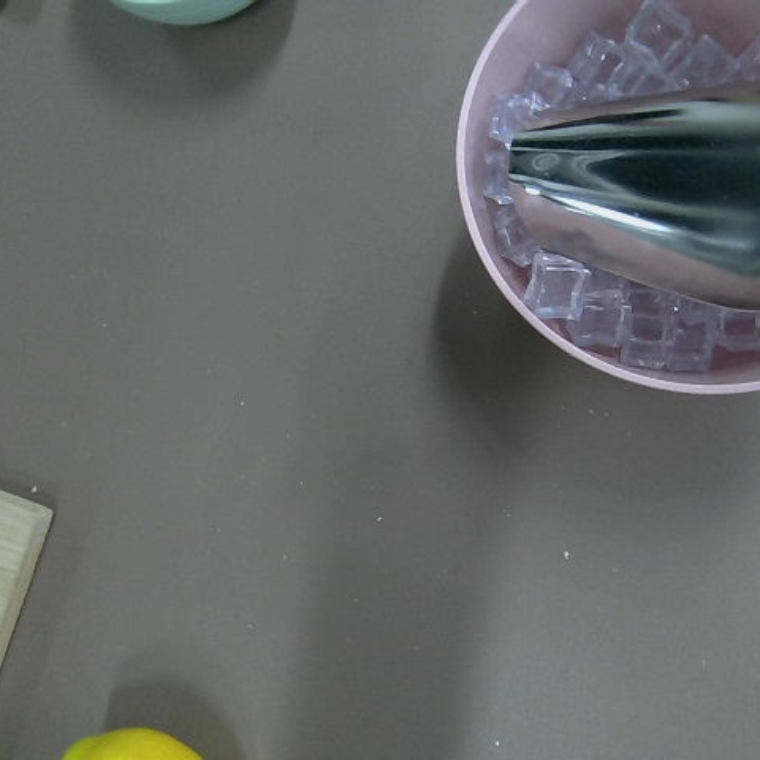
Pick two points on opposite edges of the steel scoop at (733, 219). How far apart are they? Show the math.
Actual size ≈ 8.5 cm
Edge pixels: (725, 91), (740, 307)
Apparent size = √((740 − 725)² + (307 − 91)²) = 217 px
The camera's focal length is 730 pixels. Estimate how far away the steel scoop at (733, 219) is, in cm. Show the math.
Depth = focal length × actual size / apparent size = 730 × 8.5 / 217 = 28.6 cm
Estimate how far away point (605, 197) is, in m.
0.299
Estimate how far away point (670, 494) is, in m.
0.375
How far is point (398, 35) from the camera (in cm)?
41.5
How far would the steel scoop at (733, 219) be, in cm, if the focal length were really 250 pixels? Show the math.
Depth = focal length × actual size / apparent size = 250 × 8.5 / 217 = 9.8 cm
